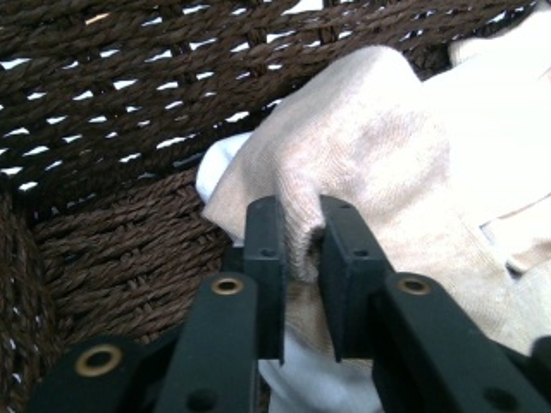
Query: If you measured straight from the beige cloth at (359, 147) to the surface at (109, 231) with a ruler, what would you get?
Result: 0.109 metres
Query: How far from the camera would you say the beige cloth at (359, 147) is?
Result: 0.095 metres
Query: What's the depth of the surface at (24, 214) in this frame?
Result: 0.141 metres
Query: In this image, is the surface at (355, 138) over 0.2 metres away from the camera? Reply YES or NO.
Result: NO
